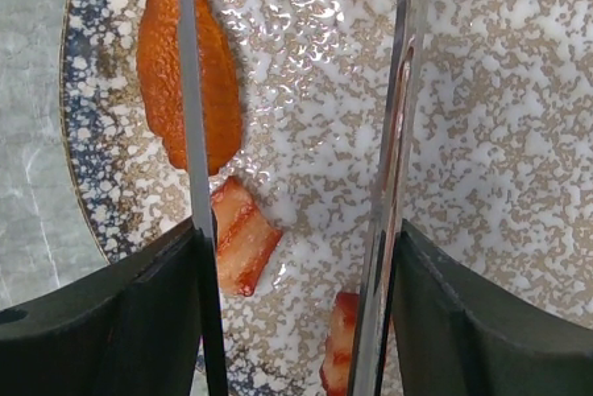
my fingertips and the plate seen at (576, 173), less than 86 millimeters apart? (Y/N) N.
